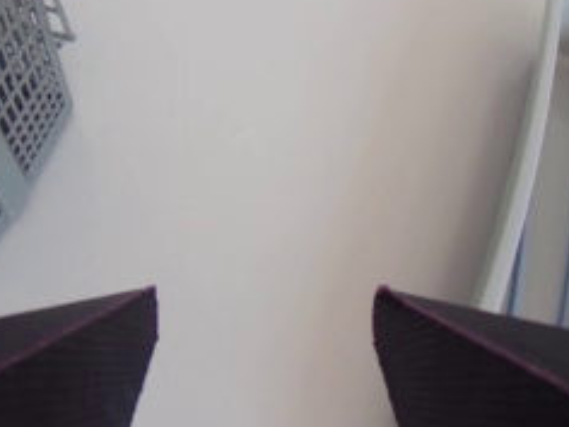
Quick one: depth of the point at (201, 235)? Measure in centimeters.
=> 27.8
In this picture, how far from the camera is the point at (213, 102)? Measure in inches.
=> 12.5
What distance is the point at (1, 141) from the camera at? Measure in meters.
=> 0.231
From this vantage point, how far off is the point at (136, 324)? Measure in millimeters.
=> 103
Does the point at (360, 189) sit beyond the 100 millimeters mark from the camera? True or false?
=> True
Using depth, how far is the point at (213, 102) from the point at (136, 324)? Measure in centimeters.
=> 23.1
